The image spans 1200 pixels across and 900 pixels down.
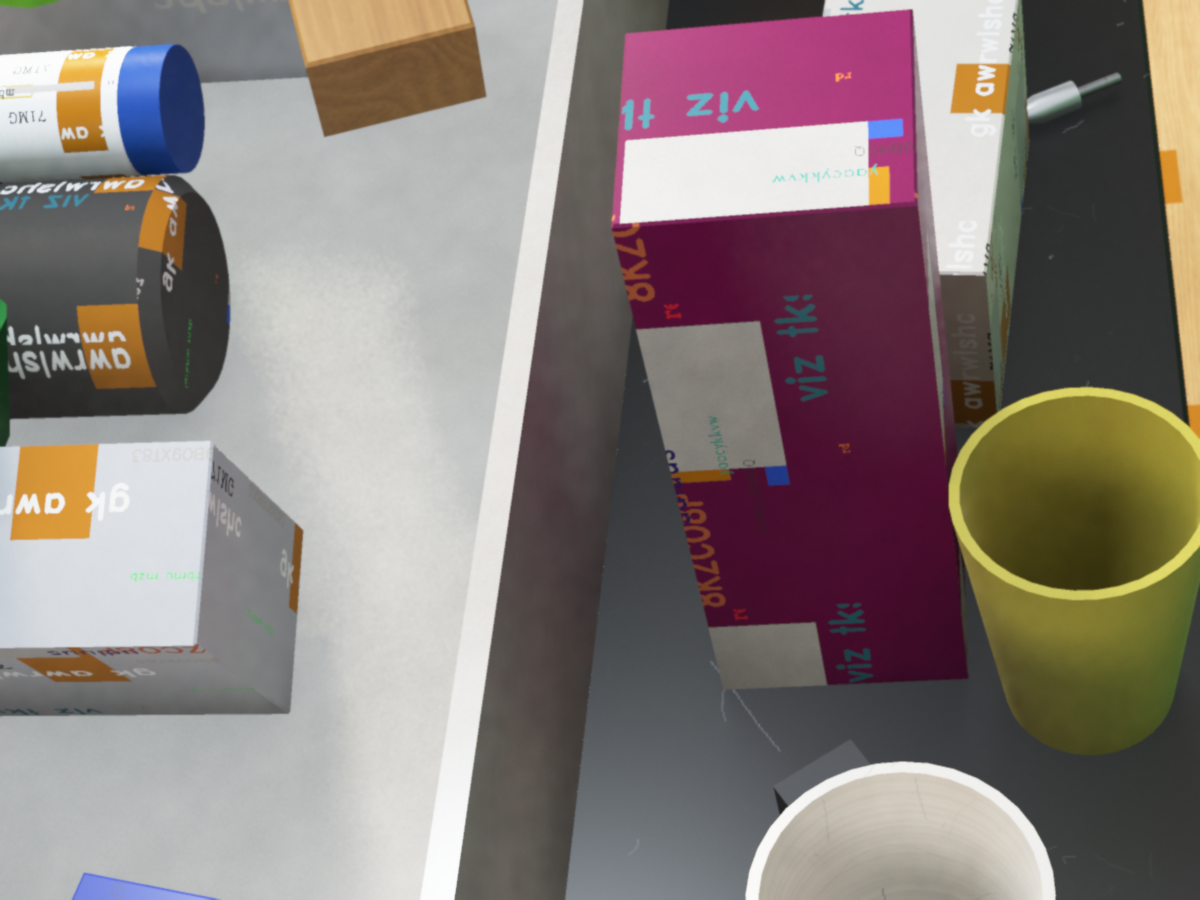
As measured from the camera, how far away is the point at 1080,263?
0.900 metres

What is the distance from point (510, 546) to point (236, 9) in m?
0.346

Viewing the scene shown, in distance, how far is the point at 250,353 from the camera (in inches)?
36.83

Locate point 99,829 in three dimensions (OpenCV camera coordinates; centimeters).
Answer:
(-15.8, 12.0, 82.1)

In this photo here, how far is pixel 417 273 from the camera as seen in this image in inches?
37.23

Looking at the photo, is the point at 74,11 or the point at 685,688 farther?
the point at 74,11

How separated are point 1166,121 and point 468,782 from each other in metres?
1.643

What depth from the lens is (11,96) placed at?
0.877 metres

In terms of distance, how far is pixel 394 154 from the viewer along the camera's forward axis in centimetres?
98.6

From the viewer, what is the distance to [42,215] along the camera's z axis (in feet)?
2.878

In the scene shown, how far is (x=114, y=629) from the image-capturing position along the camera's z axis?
75.7 cm

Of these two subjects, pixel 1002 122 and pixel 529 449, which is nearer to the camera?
pixel 529 449

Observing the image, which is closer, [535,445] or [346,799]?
[535,445]

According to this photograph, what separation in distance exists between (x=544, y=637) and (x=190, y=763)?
14.1cm

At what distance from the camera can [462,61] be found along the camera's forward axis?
898 mm

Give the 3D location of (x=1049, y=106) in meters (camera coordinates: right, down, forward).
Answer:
(0.161, -0.123, 0.935)

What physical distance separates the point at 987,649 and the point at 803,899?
14.6 centimetres
